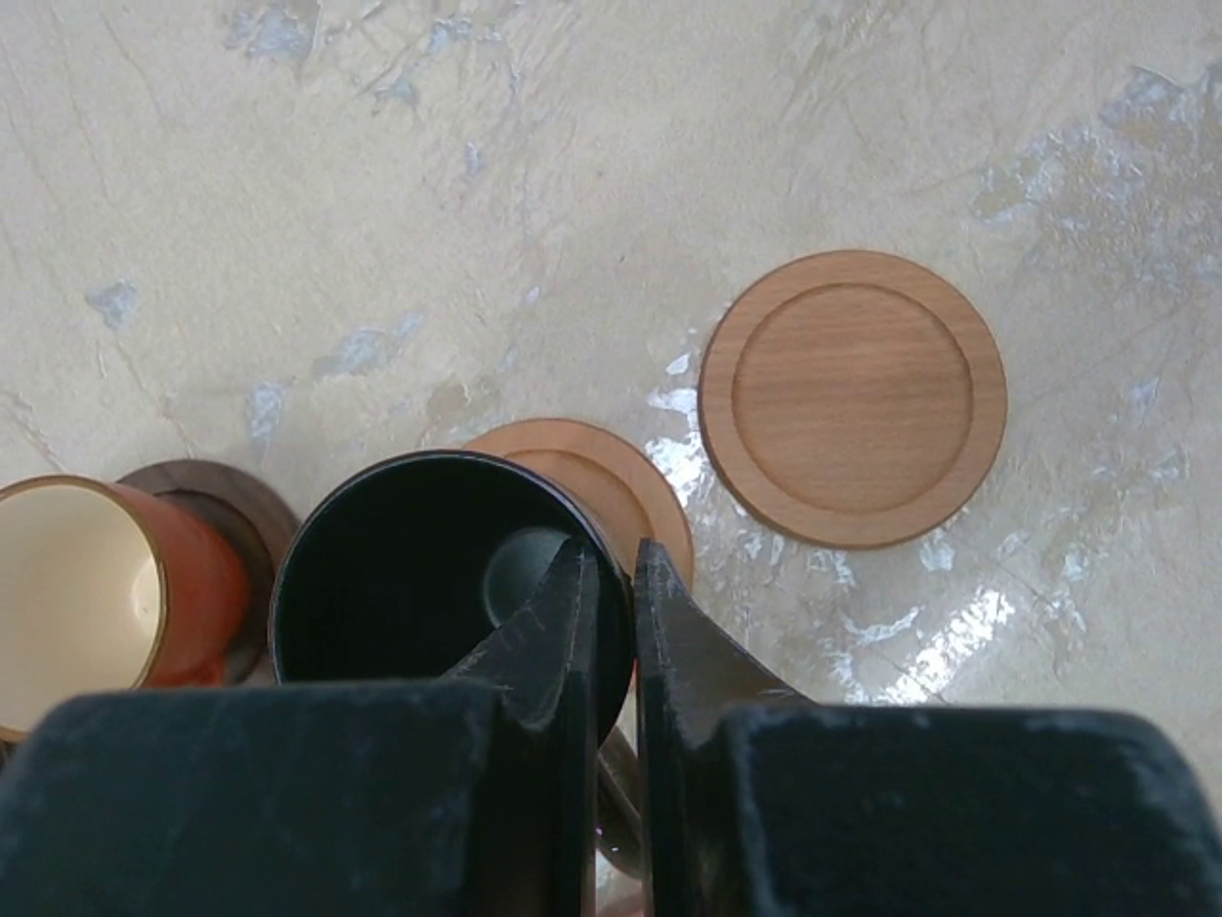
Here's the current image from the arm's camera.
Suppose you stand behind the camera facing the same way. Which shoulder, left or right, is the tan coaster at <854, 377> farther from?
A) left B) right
A) left
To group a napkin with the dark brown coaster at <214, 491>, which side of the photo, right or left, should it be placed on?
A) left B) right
A) left
